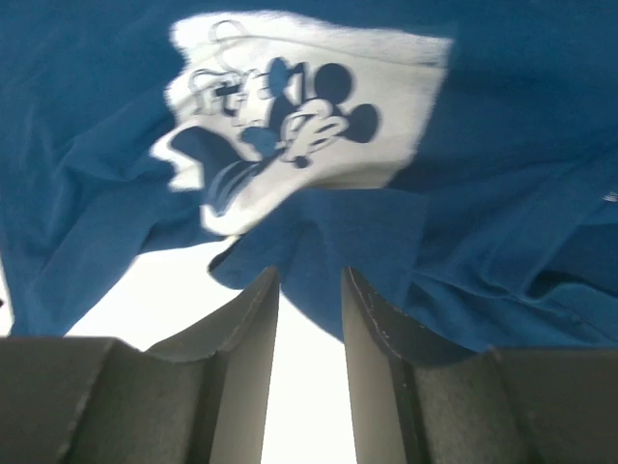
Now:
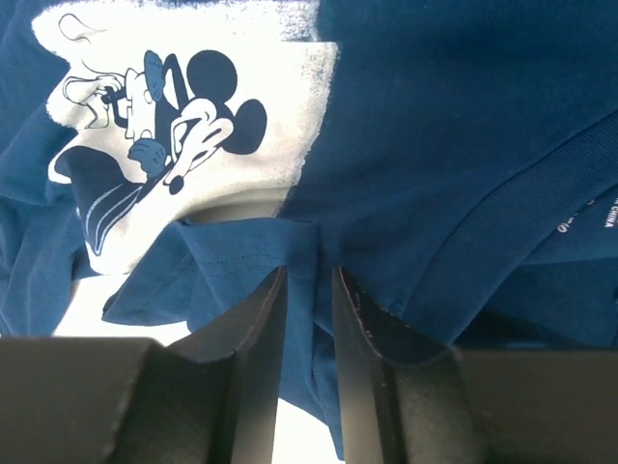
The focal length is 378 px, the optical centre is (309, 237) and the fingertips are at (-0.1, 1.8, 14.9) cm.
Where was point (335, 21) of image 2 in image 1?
[460, 55]
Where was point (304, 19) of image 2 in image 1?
[437, 51]
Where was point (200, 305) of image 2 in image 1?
[301, 264]
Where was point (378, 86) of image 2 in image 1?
[472, 104]
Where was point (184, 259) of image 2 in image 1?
[293, 223]
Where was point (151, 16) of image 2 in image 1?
[305, 33]
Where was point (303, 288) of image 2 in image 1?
[411, 246]
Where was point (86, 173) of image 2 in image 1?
[213, 148]
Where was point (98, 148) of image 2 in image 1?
[214, 130]
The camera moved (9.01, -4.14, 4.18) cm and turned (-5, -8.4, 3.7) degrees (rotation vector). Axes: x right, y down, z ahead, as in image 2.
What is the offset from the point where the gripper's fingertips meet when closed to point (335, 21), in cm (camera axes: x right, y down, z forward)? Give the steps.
Same point in image 1: (460, 55)
Lens distortion: small
Without the rotation = (460, 55) rotated by (5, 8.4, -3.7) degrees = (524, -16)
Shift in x = 524 - 335 = 189 px
Pixels from centre = 524 - 309 = 215 px
Depth = (focal length · move right - pixels from centre · move ahead) / shift = (378 · 9.01 - 215 · 4.18) / 189 = (3405.78 - 898.7) / 189 = 2507.08 / 189 = 13.3 cm
Right of the camera = (x - centre x) · depth / focal length = (335 - 309) · 13.3 / 378 = 0.9 cm
Down from the camera = (y - centre y) · depth / focal length = (21 - 237) · 13.3 / 378 = -7.6 cm
From the fingertips = (right, down, depth) - fingertips = (0.9, -7.6, 13.3) - (-0.1, 1.8, 14.9) = (1.0, -9.4, -1.6) cm
Between the fingers? no
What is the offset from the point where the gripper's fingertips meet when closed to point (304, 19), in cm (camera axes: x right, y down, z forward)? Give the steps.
Same point in image 1: (437, 51)
Lens distortion: small
Without the rotation = (437, 51) rotated by (5, 8.4, -3.7) degrees = (496, -17)
Shift in x = 496 - 304 = 192 px
Pixels from centre = 496 - 309 = 187 px
Depth = (focal length · move right - pixels from centre · move ahead) / shift = (378 · 9.01 - 187 · 4.18) / 192 = (3405.78 - 781.66) / 192 = 2624.12 / 192 = 13.7 cm
Right of the camera = (x - centre x) · depth / focal length = (304 - 309) · 13.7 / 378 = -0.2 cm
Down from the camera = (y - centre y) · depth / focal length = (19 - 237) · 13.7 / 378 = -7.9 cm
From the fingertips = (right, down, depth) - fingertips = (-0.2, -7.9, 13.7) - (-0.1, 1.8, 14.9) = (-0.1, -9.7, -1.2) cm
Between the fingers? no
